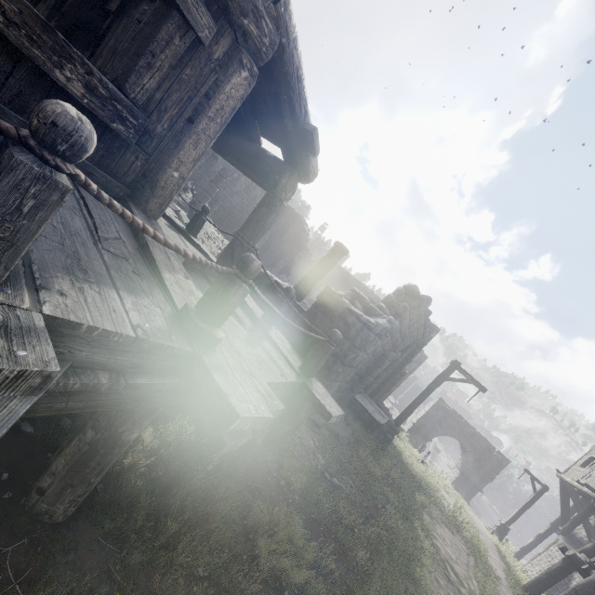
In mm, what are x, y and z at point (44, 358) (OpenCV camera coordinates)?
(-955, 229, 1121)

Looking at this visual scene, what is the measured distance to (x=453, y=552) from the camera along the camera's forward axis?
8539 mm

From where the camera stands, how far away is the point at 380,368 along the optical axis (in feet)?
36.9

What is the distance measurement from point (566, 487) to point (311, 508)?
22417mm

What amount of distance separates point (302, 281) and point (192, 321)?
312 inches

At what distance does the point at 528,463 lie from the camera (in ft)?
259

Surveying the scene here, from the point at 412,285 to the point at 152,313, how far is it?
868cm

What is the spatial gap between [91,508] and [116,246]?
2.39 metres

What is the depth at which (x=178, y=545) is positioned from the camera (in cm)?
279

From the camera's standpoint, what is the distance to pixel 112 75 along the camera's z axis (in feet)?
9.61

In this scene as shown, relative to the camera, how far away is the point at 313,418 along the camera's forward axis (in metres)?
8.52

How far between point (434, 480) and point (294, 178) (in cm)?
1653

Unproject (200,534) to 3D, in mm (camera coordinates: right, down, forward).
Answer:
(-1019, 2482, 3121)

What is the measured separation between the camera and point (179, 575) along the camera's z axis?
106 inches

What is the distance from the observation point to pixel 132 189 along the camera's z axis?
346 centimetres

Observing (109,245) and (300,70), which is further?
(300,70)

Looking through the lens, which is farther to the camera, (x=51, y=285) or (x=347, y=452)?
(x=347, y=452)

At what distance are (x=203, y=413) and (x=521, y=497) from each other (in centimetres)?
7751

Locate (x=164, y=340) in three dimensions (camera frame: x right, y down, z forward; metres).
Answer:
(-0.88, 0.29, 1.96)

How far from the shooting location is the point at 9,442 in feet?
8.80

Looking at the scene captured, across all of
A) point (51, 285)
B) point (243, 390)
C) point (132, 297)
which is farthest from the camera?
point (243, 390)

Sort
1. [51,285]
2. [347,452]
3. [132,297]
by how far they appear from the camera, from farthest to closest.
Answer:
1. [347,452]
2. [132,297]
3. [51,285]

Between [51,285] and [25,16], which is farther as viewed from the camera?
[25,16]
